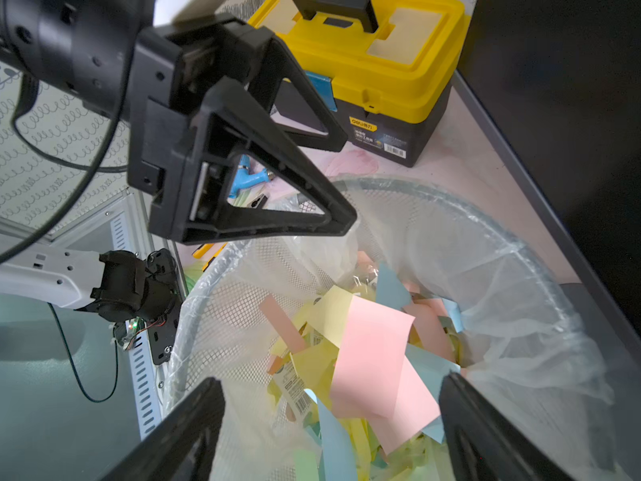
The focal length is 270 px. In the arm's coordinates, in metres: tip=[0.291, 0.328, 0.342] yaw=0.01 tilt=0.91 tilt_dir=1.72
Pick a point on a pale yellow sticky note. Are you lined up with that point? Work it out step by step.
Pale yellow sticky note: pixel (328, 318)
Spot straight below the gripper: (359, 378)
Error right in the picture ≈ -0.034 m
Error up in the picture ≈ 0.050 m
Picture right, in the arm's axes = (cos(yaw), sin(yaw)) = (cos(0.01), sin(0.01)) = (1.000, 0.010)
Picture up, in the arm's axes = (-sin(yaw), cos(yaw)) = (-0.010, 1.000)
Move = error right × picture right + error up × picture up = -0.034 × (1.000, 0.010) + 0.050 × (-0.010, 1.000) = (-0.035, 0.050) m
Target = tip + move = (0.291, 0.328) + (-0.035, 0.050) = (0.256, 0.378) m
Length of the move = √((-0.035)² + 0.050²) = 0.061 m
Lined up (within 0.02 m)? 0.061 ≥ 0.02, so no
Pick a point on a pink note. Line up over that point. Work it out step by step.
Pink note: pixel (272, 309)
Spot straight below the gripper: (359, 378)
Error right in the picture ≈ -0.079 m
Error up in the picture ≈ 0.052 m
Picture right, in the arm's axes = (cos(yaw), sin(yaw)) = (cos(0.01), sin(0.01)) = (1.000, 0.010)
Picture up, in the arm's axes = (-sin(yaw), cos(yaw)) = (-0.010, 1.000)
Move = error right × picture right + error up × picture up = -0.079 × (1.000, 0.010) + 0.052 × (-0.010, 1.000) = (-0.080, 0.051) m
Target = tip + move = (0.291, 0.328) + (-0.080, 0.051) = (0.211, 0.379) m
Length of the move = √((-0.080)² + 0.051²) = 0.095 m
Already lined up (within 0.02 m)? 0.095 ≥ 0.02, so no
